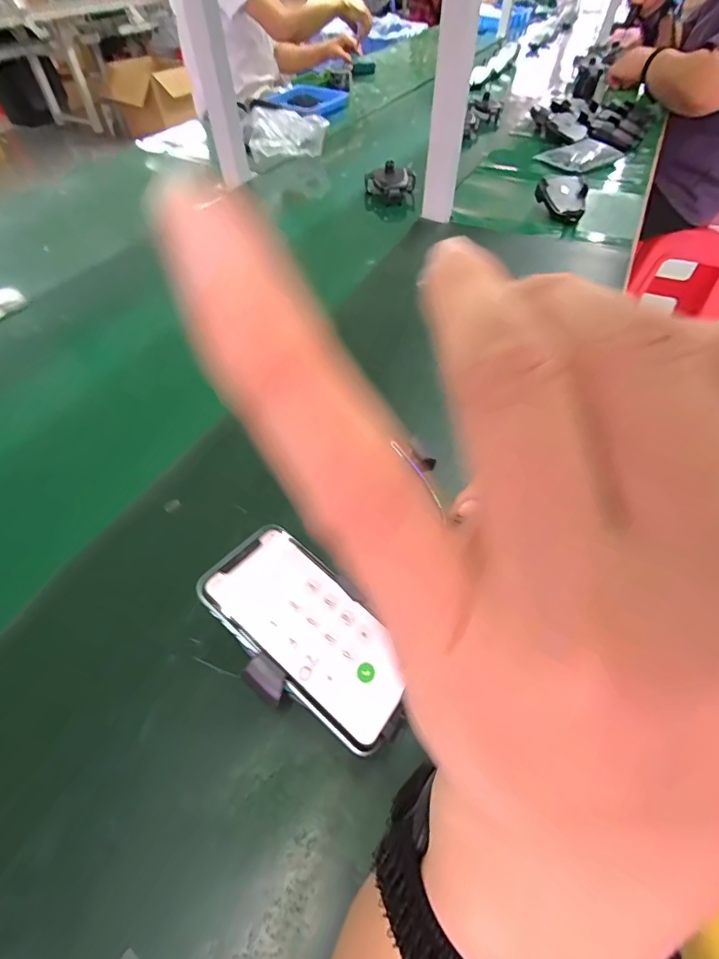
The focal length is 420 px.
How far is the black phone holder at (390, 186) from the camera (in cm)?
82.1
